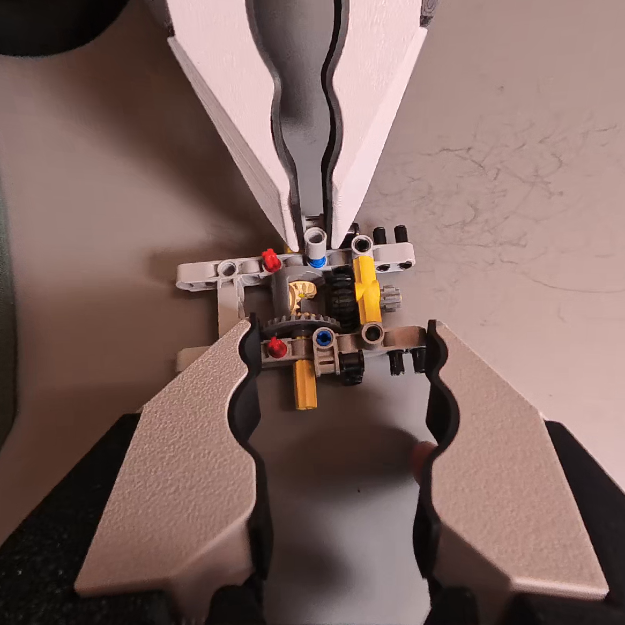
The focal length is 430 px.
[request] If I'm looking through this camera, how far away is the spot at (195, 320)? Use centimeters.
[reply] 17.6
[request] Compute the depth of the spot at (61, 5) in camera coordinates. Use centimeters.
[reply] 21.1
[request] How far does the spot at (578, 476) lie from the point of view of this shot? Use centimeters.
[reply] 7.1
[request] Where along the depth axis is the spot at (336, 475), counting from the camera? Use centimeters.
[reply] 15.1
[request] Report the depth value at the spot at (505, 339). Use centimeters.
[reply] 15.8
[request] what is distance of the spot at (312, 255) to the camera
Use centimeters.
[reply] 15.1
